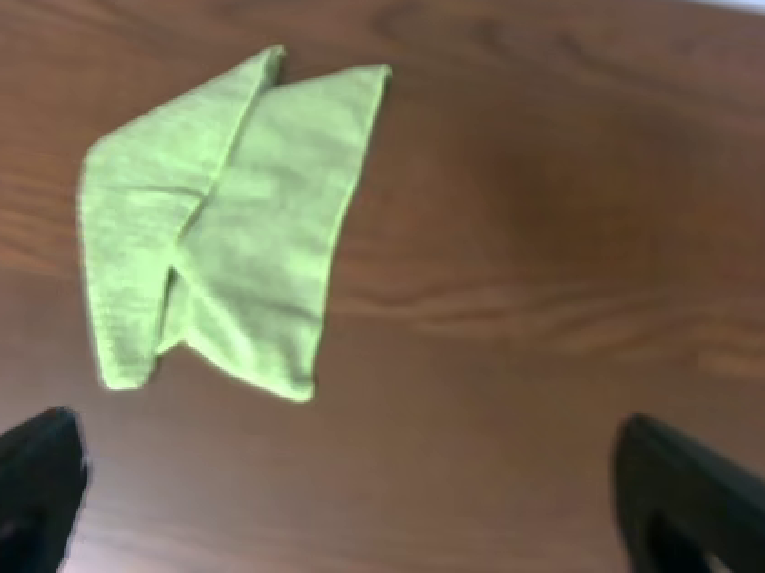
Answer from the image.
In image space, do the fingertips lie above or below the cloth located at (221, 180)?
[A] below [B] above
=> A
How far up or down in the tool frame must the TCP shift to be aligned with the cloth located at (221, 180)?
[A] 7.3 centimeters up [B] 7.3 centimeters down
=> B
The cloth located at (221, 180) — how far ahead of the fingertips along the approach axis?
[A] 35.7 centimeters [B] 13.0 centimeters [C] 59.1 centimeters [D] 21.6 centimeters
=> A
